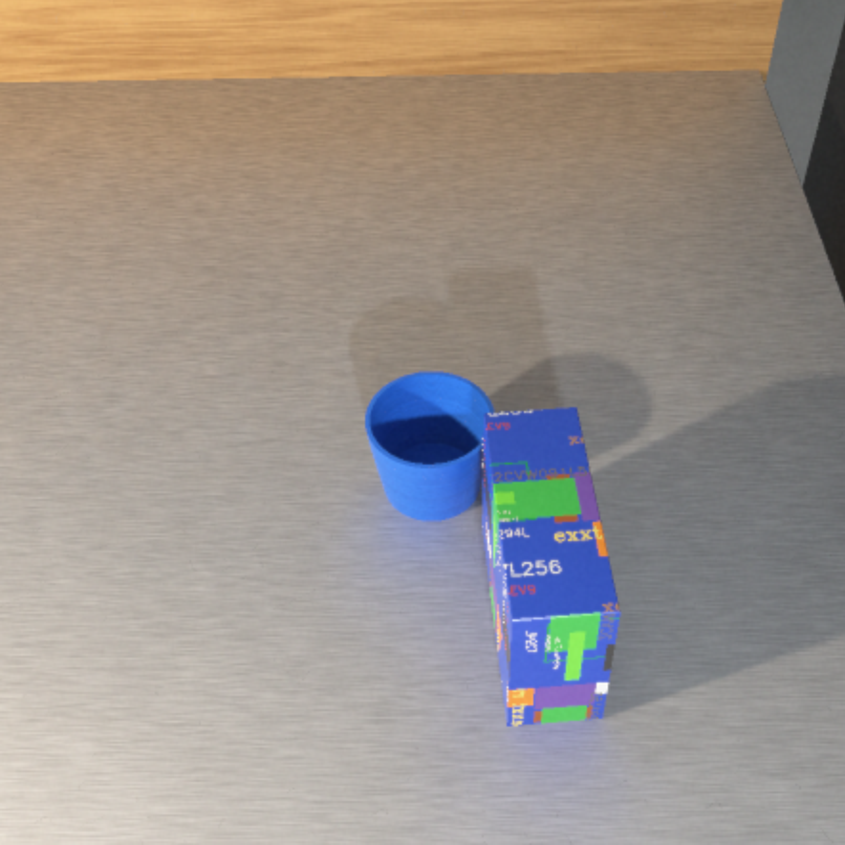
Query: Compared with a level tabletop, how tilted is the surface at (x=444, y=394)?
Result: 83 deg.
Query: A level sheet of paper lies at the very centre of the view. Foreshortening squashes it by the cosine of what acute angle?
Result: 42 deg.
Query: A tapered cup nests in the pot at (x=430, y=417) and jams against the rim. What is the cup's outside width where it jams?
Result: 0.10 m.
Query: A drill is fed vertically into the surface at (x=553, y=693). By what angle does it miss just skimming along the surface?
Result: 0 deg.
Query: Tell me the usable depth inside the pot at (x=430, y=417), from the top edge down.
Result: 0.08 m.
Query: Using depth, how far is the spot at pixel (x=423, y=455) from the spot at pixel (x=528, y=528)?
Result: 0.24 m.
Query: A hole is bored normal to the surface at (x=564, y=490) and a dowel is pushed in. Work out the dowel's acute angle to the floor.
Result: 90 deg.
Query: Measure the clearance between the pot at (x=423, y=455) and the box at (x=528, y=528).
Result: 0.01 m.
